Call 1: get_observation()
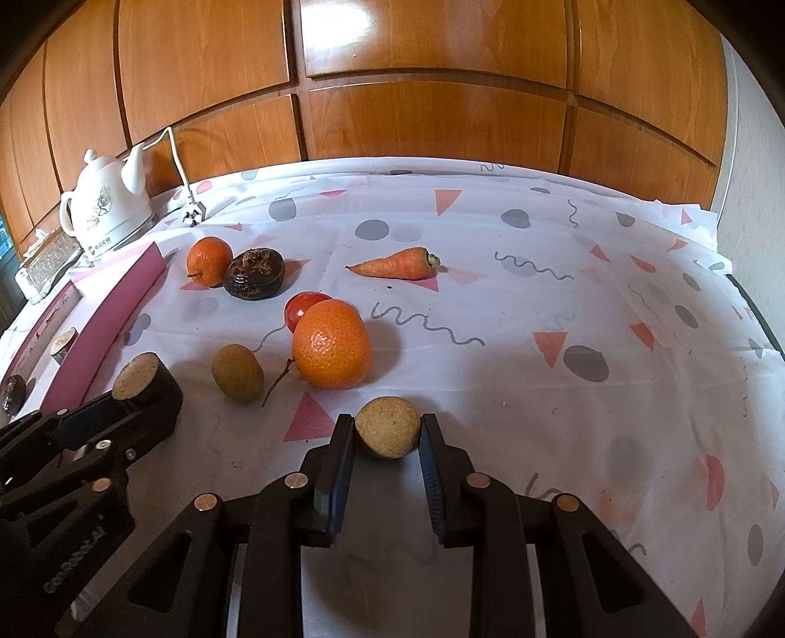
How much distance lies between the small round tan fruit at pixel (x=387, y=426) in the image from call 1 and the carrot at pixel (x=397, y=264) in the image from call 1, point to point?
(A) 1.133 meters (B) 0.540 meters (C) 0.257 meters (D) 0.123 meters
(D)
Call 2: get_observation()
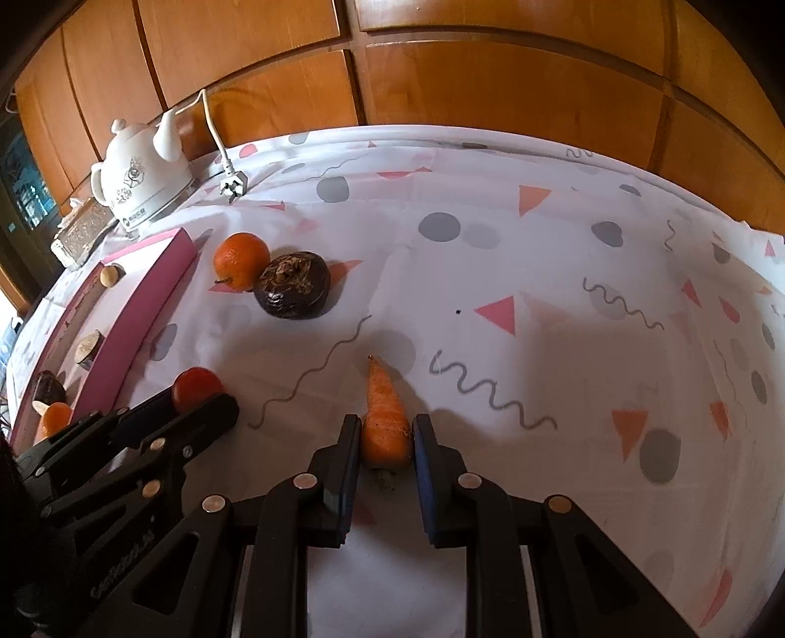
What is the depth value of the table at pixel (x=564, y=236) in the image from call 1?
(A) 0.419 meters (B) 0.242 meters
(B)
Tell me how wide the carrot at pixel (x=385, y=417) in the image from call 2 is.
0.015 meters.
